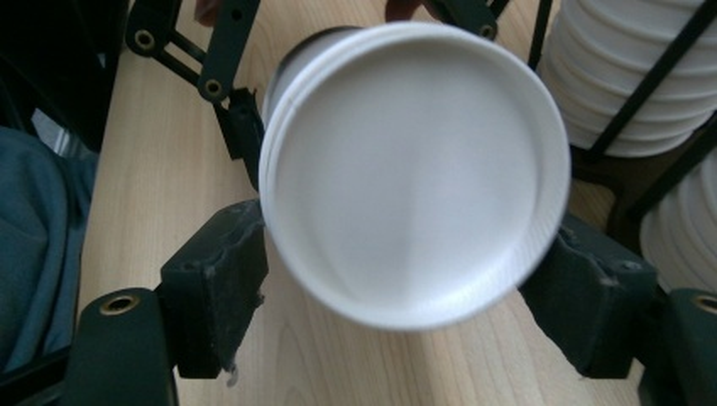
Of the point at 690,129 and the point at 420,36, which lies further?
the point at 690,129

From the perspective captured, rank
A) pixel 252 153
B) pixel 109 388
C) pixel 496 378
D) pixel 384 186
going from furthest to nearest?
pixel 496 378 > pixel 252 153 > pixel 384 186 > pixel 109 388

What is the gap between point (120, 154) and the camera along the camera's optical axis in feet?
0.88

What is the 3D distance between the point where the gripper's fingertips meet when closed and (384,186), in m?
0.04

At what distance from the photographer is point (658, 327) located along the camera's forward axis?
0.06 m

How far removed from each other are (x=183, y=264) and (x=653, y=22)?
180 mm

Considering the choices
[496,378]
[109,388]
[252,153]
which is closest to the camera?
[109,388]

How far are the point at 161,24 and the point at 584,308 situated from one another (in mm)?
140

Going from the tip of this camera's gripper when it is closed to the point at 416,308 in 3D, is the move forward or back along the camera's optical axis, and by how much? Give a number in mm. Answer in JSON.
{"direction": "back", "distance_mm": 33}

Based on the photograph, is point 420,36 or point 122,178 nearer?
point 420,36

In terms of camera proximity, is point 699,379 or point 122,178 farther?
point 122,178

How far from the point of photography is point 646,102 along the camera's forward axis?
0.534 ft

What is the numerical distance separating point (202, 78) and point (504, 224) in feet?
0.34

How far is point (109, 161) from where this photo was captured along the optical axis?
26.6cm

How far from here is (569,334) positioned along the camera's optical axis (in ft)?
0.25

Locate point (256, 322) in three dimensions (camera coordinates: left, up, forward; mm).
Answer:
(53, -63, 192)

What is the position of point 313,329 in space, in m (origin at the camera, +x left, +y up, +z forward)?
(0.022, -0.064, 0.187)

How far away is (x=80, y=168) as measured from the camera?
11.52 inches

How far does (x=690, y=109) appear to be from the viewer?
0.16 meters

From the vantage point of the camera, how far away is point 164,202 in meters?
0.24

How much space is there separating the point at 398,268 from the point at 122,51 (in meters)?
0.37

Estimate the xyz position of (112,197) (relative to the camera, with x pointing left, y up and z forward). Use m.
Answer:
(0.167, 0.004, 0.249)

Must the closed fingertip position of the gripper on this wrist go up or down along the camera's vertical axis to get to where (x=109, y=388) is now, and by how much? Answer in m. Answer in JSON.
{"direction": "down", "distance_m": 0.018}

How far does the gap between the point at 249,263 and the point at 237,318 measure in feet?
0.04

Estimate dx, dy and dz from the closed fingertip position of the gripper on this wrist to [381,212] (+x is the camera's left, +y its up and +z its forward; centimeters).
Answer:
(0.4, 0.5, -3.9)

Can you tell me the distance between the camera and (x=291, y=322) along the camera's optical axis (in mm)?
190

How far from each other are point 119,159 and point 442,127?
0.27m
